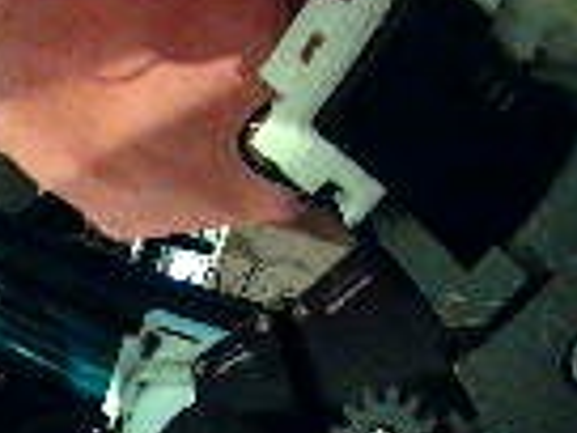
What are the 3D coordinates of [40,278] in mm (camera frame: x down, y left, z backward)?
(57, 177, -193)

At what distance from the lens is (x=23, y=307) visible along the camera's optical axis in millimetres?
205

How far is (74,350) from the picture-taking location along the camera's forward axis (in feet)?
0.749

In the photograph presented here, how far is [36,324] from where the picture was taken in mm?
214

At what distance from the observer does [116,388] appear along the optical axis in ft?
0.780

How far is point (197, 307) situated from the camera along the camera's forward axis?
0.751 ft

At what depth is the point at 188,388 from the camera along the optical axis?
0.214 m

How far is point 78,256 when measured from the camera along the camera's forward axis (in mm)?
211

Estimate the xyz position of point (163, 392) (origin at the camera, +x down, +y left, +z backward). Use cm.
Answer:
(13.1, 7.8, -21.2)

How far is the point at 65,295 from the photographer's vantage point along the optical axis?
0.661 ft

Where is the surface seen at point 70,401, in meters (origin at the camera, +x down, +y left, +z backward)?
(0.207, 0.198, -0.263)

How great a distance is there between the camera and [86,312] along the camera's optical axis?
210mm
